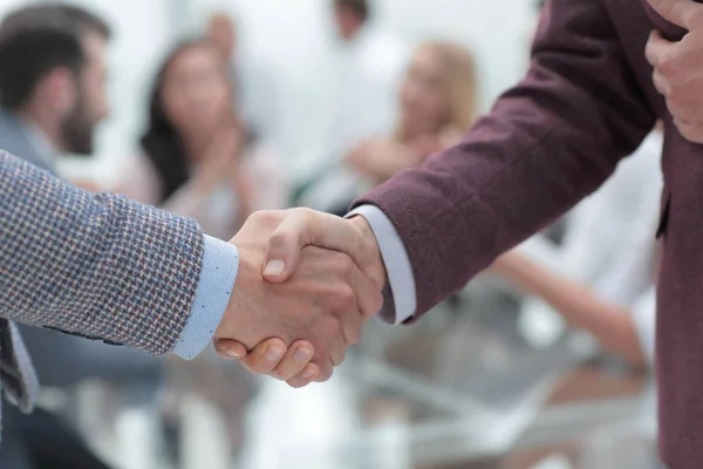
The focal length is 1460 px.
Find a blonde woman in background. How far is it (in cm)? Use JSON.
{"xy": [417, 126], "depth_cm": 299.7}
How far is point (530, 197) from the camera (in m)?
1.513
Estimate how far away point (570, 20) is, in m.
1.524
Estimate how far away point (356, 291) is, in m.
1.513
